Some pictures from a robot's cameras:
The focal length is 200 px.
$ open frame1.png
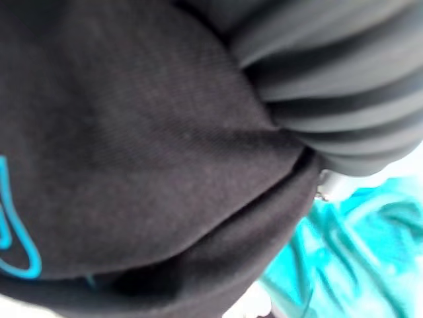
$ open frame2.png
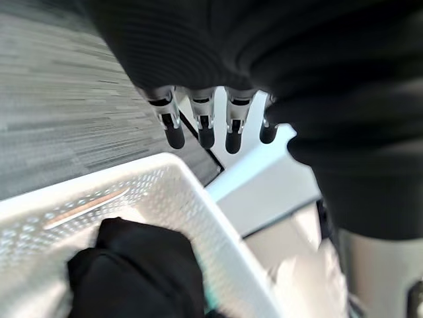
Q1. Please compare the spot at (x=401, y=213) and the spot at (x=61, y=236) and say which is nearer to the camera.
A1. The spot at (x=401, y=213).

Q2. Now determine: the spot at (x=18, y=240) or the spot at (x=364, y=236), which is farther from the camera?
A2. The spot at (x=18, y=240).

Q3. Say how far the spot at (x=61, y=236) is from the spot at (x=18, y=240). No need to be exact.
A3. Approximately 54mm.

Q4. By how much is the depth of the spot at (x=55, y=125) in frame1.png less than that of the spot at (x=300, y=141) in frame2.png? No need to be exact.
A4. 20mm.

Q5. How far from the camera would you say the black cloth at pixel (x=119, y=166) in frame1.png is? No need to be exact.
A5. Approximately 56mm.

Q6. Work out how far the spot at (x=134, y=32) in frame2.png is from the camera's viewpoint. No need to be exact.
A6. Approximately 64mm.

